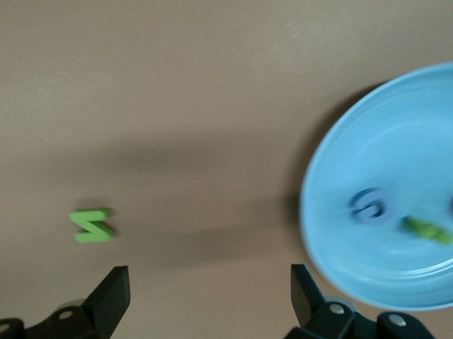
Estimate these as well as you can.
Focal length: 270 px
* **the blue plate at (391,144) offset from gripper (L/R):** right: 14.2 cm
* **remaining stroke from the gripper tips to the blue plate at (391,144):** 6.2 cm
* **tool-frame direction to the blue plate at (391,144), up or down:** up
